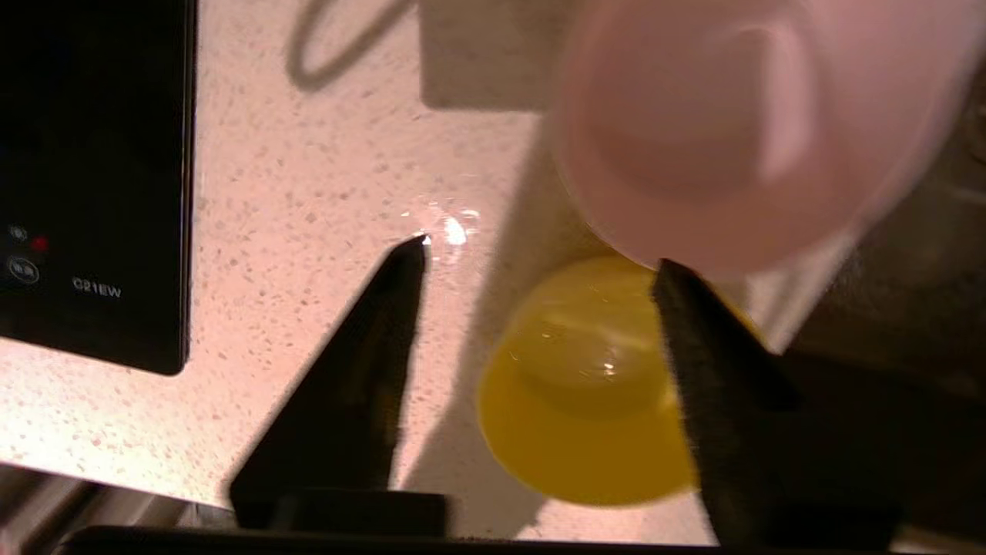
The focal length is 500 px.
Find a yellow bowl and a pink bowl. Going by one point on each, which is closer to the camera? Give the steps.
Yellow bowl: at (586, 401), depth ~ 27.5 cm
Pink bowl: at (740, 132), depth ~ 21.3 cm
Compare the depths: 21.3 < 27.5
Closer to the camera: pink bowl
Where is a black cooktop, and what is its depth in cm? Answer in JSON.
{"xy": [93, 177], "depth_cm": 22.5}
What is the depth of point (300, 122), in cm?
22.0
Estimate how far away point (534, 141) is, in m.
0.220
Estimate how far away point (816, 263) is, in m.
0.246
